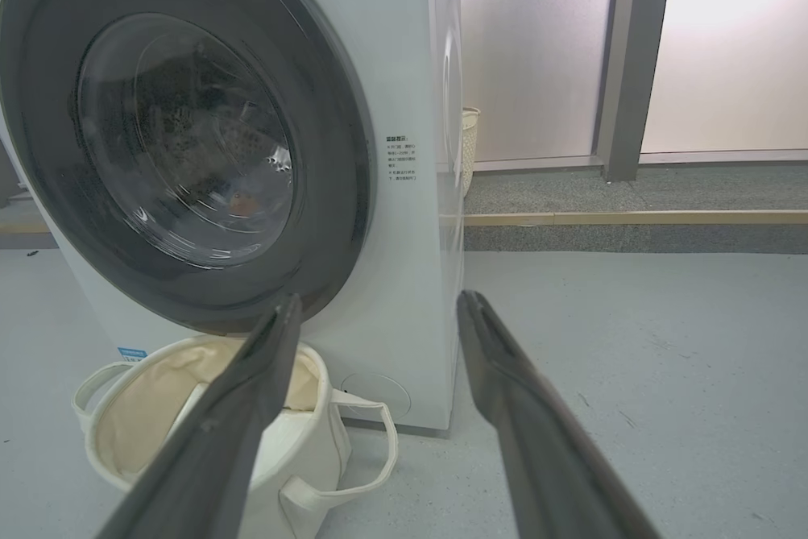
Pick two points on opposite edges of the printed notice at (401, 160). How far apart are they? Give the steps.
Physical size ≈ 4.6 cm
Edges: (400, 135), (402, 180)
Size in the image = √((402 - 400)² + (180 - 135)²) = 45 px
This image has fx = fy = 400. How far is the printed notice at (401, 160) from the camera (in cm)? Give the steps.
Depth = focal length · physical size / size in the image = 400 · 4.6 / 45 = 40.9 cm
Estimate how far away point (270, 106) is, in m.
0.420
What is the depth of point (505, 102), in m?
1.258
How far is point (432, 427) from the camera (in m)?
0.603
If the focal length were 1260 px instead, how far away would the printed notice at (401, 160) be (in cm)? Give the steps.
Depth = focal length · physical size / size in the image = 1260 · 4.6 / 45 = 128.8 cm
